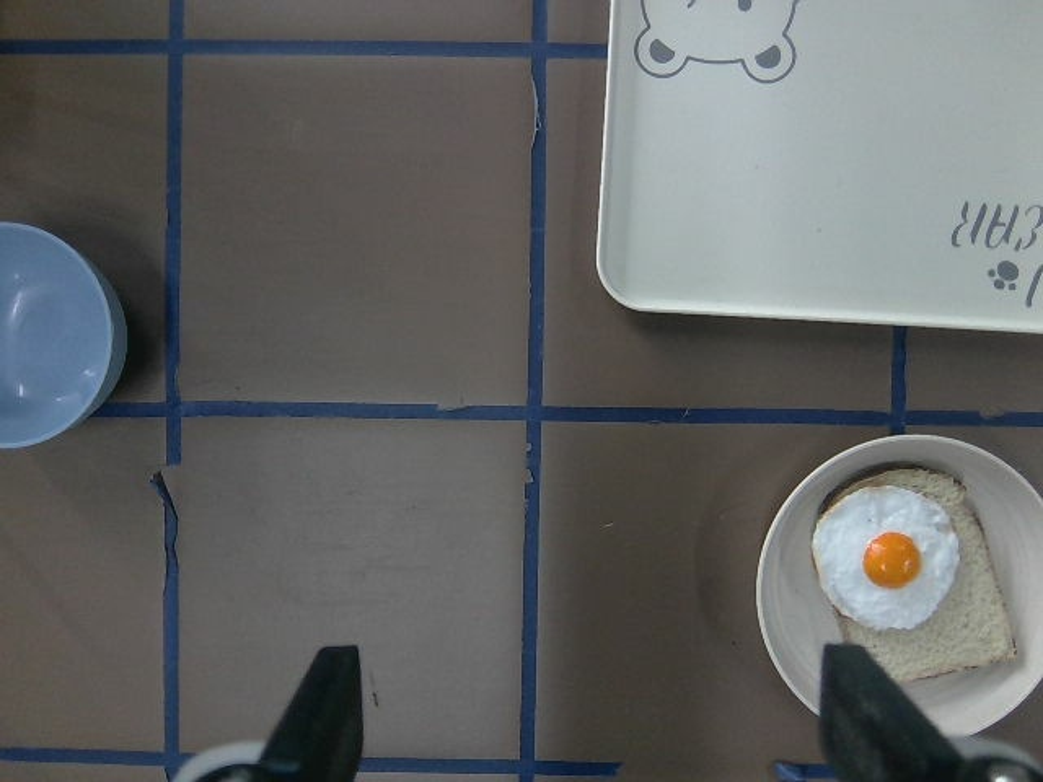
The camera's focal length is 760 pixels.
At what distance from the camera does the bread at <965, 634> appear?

483 millimetres

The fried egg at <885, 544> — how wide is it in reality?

90 millimetres

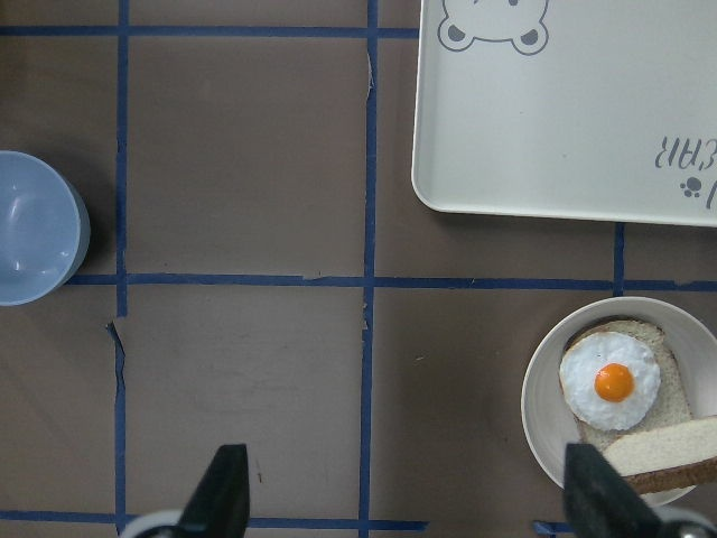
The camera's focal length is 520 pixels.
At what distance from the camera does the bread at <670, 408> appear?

484 millimetres

